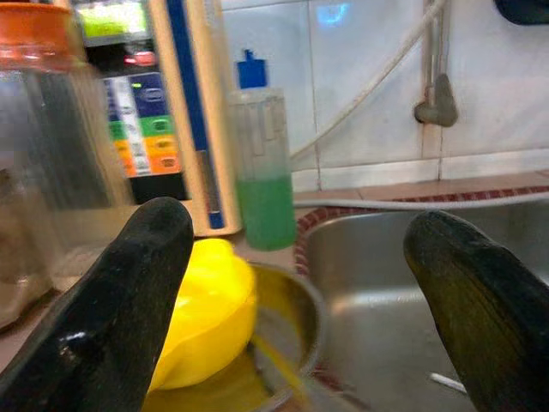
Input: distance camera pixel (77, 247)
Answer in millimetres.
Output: 318 mm
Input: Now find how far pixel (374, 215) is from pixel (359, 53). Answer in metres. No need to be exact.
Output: 0.23 m
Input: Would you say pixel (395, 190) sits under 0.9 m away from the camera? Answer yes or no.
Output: Yes
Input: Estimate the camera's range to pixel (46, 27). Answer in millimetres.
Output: 268 mm
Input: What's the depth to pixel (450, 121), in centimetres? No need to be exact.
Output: 45 cm
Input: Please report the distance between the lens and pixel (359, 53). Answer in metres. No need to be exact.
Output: 0.49 m
